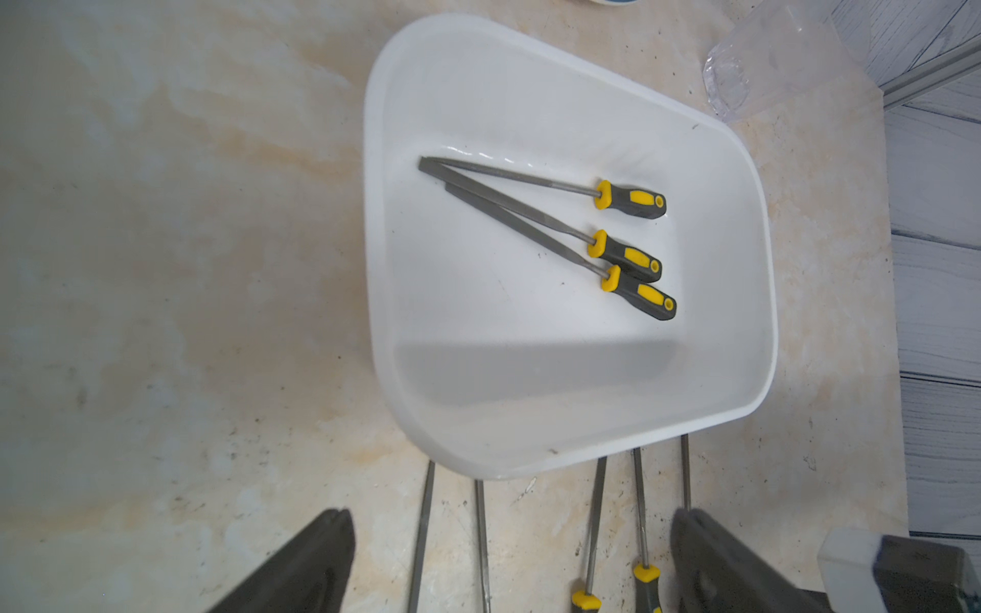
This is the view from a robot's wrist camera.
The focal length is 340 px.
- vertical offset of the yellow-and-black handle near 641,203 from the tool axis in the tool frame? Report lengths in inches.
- Up by 1.9 in
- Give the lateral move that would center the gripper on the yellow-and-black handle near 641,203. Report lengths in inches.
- Right by 3.9 in
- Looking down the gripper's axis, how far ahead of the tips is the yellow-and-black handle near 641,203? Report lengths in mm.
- 177 mm
